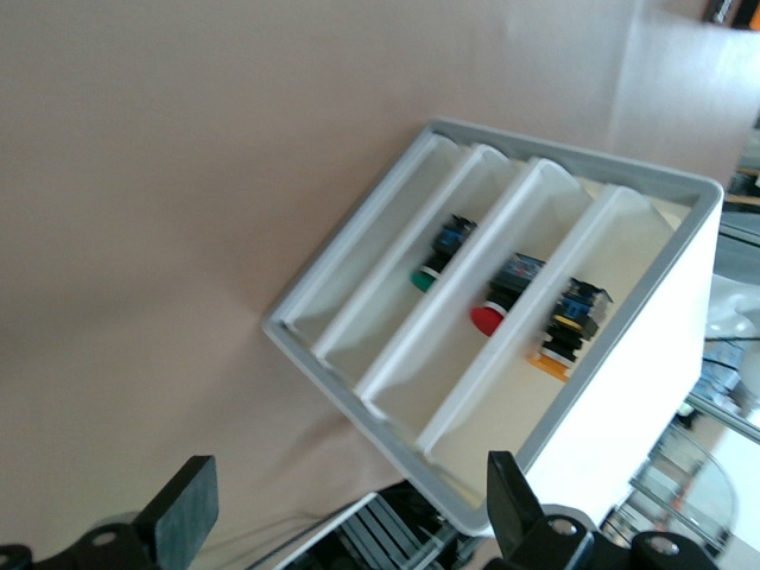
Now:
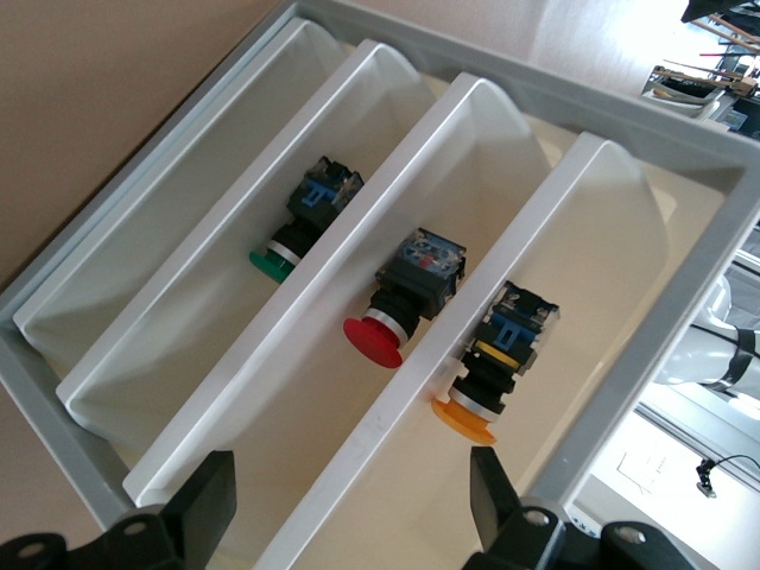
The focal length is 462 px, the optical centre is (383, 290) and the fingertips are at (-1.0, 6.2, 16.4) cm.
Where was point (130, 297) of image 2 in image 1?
[339, 307]
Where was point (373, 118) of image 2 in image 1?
[483, 189]
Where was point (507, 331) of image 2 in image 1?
[573, 308]
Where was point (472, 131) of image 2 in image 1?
[544, 190]
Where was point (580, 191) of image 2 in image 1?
[614, 219]
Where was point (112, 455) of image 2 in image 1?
[343, 383]
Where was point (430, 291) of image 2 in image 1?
[522, 288]
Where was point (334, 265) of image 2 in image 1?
[461, 277]
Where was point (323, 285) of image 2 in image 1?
[455, 290]
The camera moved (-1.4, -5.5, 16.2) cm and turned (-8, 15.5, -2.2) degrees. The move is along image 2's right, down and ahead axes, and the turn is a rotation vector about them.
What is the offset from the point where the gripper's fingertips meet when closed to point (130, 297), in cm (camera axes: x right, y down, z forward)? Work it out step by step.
Same point in image 1: (339, 307)
Lens distortion: small
Without the rotation = (339, 307) rotated by (8, -15.5, 2.2) degrees = (206, 237)
Parallax in x = 206 - 130 = 76 px
Pixels from centre = 206 - 383 = -177 px
Depth = (focal length · move right - pixels from centre · move ahead) / parallax = (462 · (-1.4) - (-177) · 16.2) / 76 = (-646.8 - (-2867.4)) / 76 = 2220.6 / 76 = 29.2 cm
Right of the camera ≈ -16.2 cm
Down from the camera ≈ 0.5 cm
Offset = (right, down, depth) - fingertips = (-16.2, 0.5, 29.2) - (-1.0, 6.2, 16.4) = (-15.2, -5.7, 12.8) cm
Would the fingertips close on that exact spot? no
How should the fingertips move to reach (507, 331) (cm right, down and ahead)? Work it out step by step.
Same point in image 1: (573, 308)
Lens distortion: small
Without the rotation = (573, 308) rotated by (8, -15.5, 2.2) degrees = (439, 248)
Parallax in y = 248 - 331 = -83 px
Pixels from centre = 248 - 290 = -42 px
Depth = (focal length · move down - pixels from centre · move ahead) / parallax = (462 · (-5.5) - (-42) · 16.2) / (-83) = (-2541 - (-680.4)) / (-83) = -1860.6 / (-83) = 22.4 cm
Right of the camera = (x - centre x) · depth / focal length = (507 - 383) · 22.4 / 462 = 6.0 cm
Down from the camera = (y - centre y) · depth / focal length = (331 - 290) · 22.4 / 462 = 2.0 cm
Offset = (right, down, depth) - fingertips = (6.0, 2.0, 22.4) - (-1.0, 6.2, 16.4) = (7.0, -4.2, 6.0) cm
Would the fingertips close on that exact spot? no
